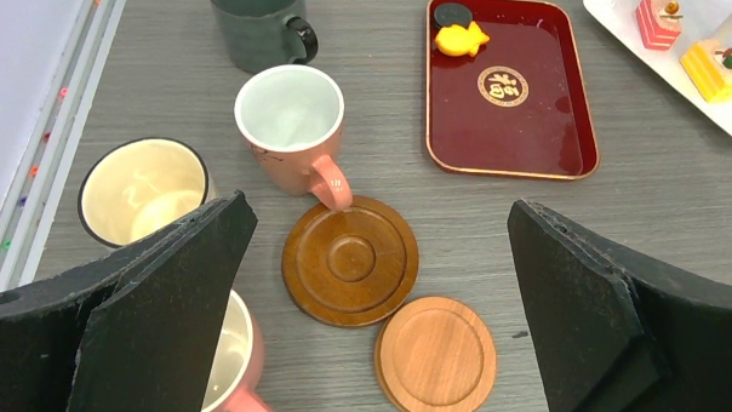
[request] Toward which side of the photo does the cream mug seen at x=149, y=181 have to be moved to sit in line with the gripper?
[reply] right
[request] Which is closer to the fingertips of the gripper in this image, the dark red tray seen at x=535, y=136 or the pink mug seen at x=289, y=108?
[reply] pink mug
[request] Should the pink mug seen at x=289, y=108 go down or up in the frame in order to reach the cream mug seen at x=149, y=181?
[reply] down
